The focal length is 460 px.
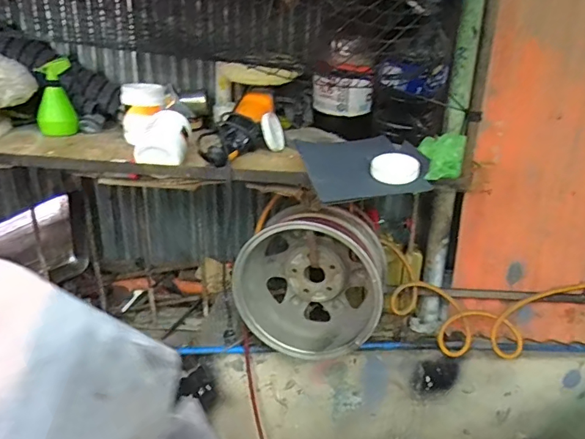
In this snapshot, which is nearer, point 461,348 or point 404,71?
point 404,71

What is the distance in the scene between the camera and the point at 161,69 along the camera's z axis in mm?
1397

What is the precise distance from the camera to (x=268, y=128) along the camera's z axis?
1.144m

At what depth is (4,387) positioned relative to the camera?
0.190 m

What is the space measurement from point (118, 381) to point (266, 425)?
133.7 cm

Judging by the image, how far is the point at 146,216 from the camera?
5.085 ft

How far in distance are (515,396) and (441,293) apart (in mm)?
393

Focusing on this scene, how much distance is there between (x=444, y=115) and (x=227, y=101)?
0.616m

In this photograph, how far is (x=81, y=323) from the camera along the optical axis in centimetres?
22.3

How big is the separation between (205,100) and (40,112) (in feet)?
1.334

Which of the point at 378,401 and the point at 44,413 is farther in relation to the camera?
the point at 378,401

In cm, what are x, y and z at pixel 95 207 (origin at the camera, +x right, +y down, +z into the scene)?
(-63.9, -3.9, 153.6)

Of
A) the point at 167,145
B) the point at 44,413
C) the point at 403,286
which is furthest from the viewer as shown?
the point at 403,286

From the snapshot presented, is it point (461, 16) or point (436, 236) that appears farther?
point (436, 236)

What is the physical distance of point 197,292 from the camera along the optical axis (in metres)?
1.444

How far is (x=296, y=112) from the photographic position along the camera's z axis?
1.248m

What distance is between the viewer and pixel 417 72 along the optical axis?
1.019 meters

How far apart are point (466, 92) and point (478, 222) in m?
0.383

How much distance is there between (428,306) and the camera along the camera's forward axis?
1.420m

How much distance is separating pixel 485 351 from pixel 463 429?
0.296 m

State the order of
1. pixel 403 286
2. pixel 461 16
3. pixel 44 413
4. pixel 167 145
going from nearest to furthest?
pixel 44 413
pixel 167 145
pixel 461 16
pixel 403 286

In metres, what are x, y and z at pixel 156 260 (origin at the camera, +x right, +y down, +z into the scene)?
(-0.461, 0.140, 1.596)

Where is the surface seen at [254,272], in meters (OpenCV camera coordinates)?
(-0.100, 0.142, 1.247)
